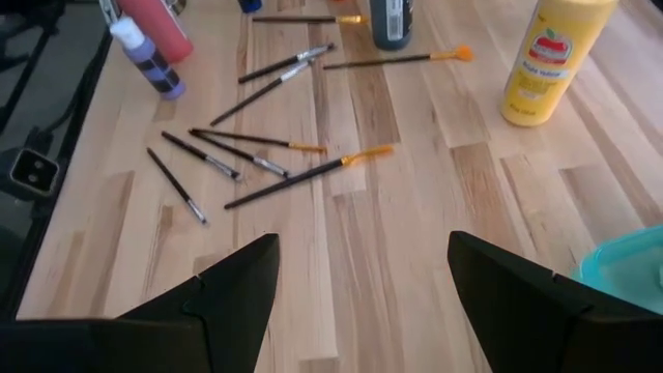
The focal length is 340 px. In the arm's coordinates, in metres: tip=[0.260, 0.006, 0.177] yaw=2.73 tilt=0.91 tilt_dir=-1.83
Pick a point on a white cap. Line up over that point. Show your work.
White cap: at (125, 30)
Spot straight below the gripper: (397, 329)
Error right in the image ≈ -0.262 m
Error up in the image ≈ 0.293 m
Image right, in the arm's axes = (cos(yaw), sin(yaw)) = (cos(2.73), sin(2.73)) = (-0.916, 0.400)
Image up, in the arm's axes = (-sin(yaw), cos(yaw)) = (-0.400, -0.916)
Move = error right · image right + error up · image up = -0.262 · (-0.916, 0.400) + 0.293 · (-0.400, -0.916) = (0.123, -0.373) m
New position = tip + move = (0.260, 0.006) + (0.123, -0.373) = (0.383, -0.367) m
Length of the move = √(0.123² + (-0.373)²) = 0.393 m
Lined up before the move (within 0.02 m)? 0.393 ≥ 0.02, so no
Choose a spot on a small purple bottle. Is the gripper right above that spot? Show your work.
Small purple bottle: at (141, 51)
Spot straight below the gripper: (397, 329)
Error right in the image ≈ -0.260 m
Error up in the image ≈ 0.289 m
Image right, in the arm's axes = (cos(yaw), sin(yaw)) = (cos(2.73), sin(2.73)) = (-0.916, 0.400)
Image up, in the arm's axes = (-sin(yaw), cos(yaw)) = (-0.400, -0.916)
Move = error right · image right + error up · image up = -0.260 · (-0.916, 0.400) + 0.289 · (-0.400, -0.916) = (0.123, -0.369) m
New position = tip + move = (0.260, 0.006) + (0.123, -0.369) = (0.383, -0.363) m
Length of the move = √(0.123² + (-0.369)²) = 0.389 m
Lined up (within 0.02 m)? 0.389 ≥ 0.02, so no
